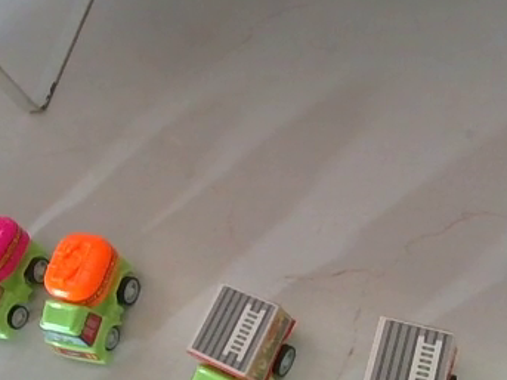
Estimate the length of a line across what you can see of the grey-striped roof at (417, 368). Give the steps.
Actual span ≈ 2.6 cm
Opposite edges: (369, 357), (448, 376)
Span in the image = √((448 − 369)² + (376 − 357)²) = 81 px
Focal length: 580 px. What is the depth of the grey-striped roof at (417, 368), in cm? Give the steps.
Depth = focal length × actual span ÷ span in the image = 580 × 2.6 ÷ 81 = 18.6 cm
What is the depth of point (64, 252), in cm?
24.5
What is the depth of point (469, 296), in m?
0.23
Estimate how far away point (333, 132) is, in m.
0.29
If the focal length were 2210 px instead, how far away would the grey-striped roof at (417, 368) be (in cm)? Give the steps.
Depth = focal length × actual span ÷ span in the image = 2210 × 2.6 ÷ 81 = 70.9 cm
